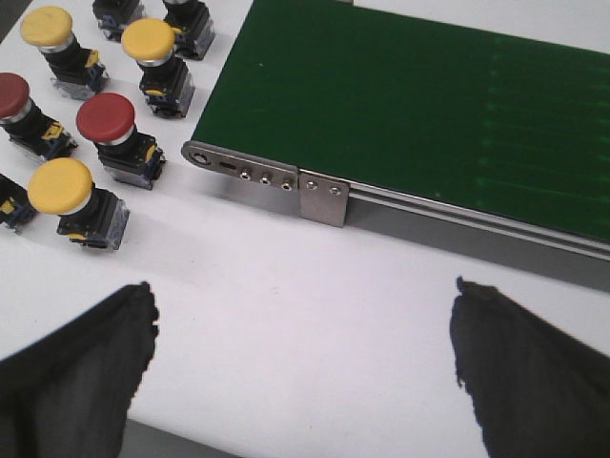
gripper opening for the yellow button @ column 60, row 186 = 3.8 cm
